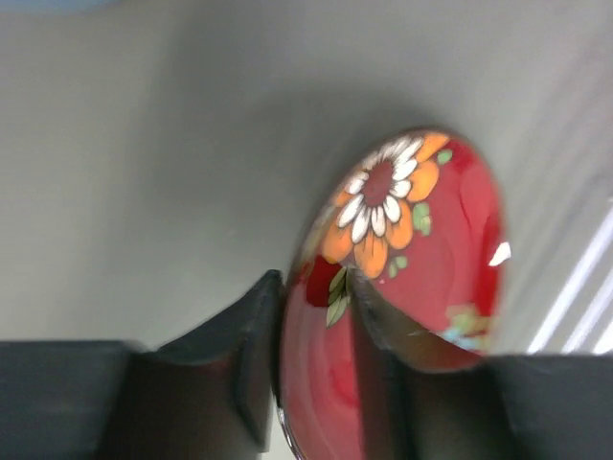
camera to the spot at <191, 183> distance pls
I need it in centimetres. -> 16.2 cm
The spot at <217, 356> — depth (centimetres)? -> 6.6 cm
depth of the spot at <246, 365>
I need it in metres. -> 0.075 m
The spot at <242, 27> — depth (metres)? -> 0.143 m
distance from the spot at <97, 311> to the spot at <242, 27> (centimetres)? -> 14.4 cm
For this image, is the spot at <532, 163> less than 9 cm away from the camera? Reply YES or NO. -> NO
